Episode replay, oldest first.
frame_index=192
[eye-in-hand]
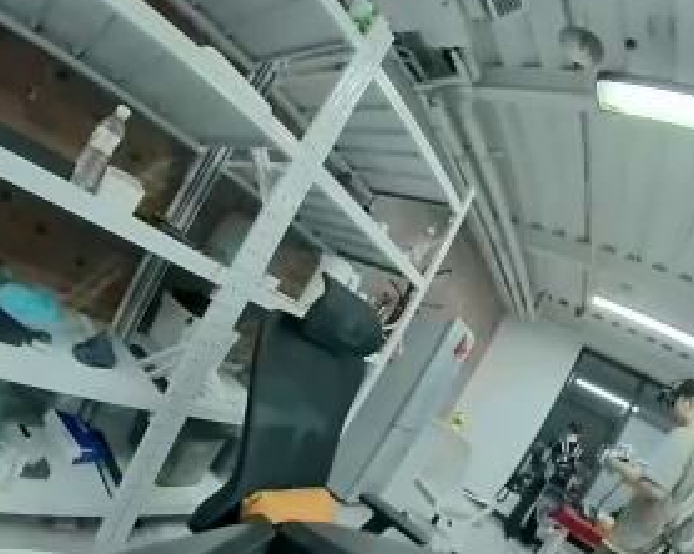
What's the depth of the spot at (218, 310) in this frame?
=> 100 cm.
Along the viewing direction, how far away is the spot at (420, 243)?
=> 183 cm.
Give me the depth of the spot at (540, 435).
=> 420 cm.
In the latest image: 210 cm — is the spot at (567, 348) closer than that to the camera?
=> No.
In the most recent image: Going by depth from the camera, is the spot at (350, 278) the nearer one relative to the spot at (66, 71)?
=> No.
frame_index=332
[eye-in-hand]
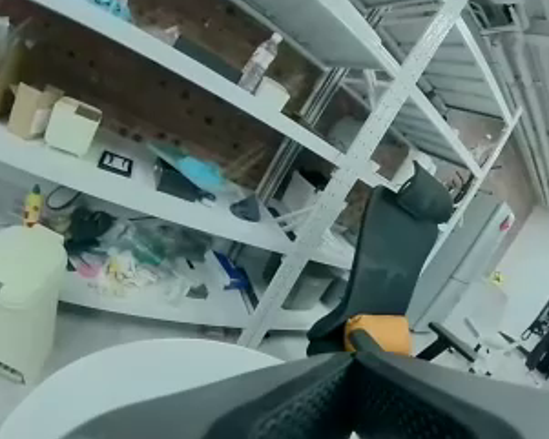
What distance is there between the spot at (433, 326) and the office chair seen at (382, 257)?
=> 40 cm.
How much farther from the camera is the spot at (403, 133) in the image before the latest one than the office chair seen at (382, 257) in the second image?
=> 56 cm.
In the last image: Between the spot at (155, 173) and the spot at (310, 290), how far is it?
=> 89 cm.
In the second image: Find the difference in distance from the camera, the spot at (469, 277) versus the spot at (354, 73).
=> 74 cm.
